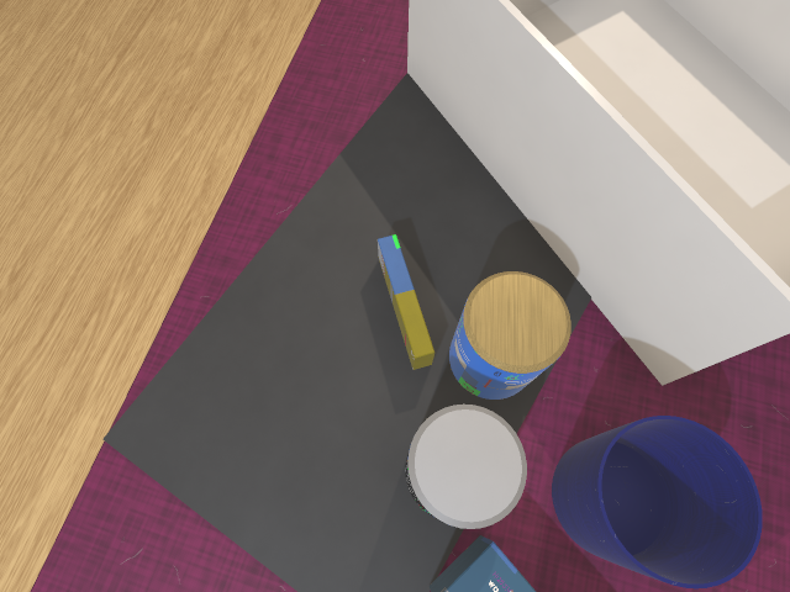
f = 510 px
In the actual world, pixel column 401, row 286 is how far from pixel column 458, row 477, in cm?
approx. 17.1 centimeters
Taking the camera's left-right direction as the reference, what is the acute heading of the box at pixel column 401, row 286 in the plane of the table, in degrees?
approx. 74 deg
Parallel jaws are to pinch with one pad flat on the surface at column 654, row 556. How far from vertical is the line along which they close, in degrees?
approx. 88 deg
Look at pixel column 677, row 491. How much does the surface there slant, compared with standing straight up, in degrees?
approx. 2 deg
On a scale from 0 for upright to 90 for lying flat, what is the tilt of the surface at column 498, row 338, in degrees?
approx. 90 deg
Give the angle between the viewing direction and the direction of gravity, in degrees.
approx. 21 deg
